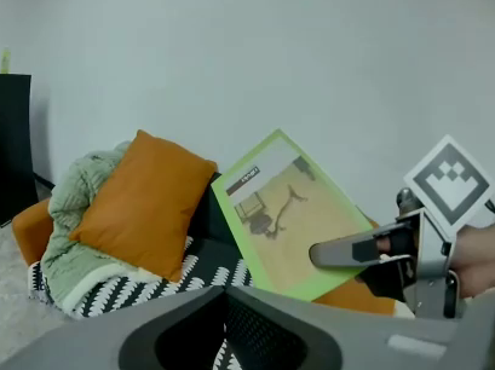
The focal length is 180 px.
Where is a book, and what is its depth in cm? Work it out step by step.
Pixel: (289, 212)
Endpoints: (247, 263), (334, 182)
Size in the image = √((334 - 247)² + (263 - 182)²) = 119 px
Physical size ≈ 15.6 cm
Distance = focal length × physical size / size in the image = 180 × 15.6 / 119 = 23.6 cm
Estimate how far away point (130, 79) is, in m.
0.783
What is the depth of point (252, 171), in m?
0.292
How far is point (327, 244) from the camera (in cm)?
17.9
